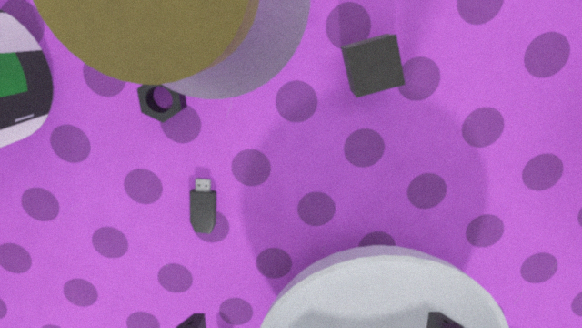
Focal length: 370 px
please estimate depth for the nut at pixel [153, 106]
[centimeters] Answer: About 18.0cm.
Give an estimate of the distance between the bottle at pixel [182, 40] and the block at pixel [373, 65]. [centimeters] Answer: About 11.9cm.
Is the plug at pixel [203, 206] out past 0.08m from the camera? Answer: Yes.
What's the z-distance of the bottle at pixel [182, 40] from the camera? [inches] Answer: About 2.0in.
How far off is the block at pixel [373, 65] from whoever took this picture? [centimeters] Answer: About 15.6cm.
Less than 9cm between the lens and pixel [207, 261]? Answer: No.
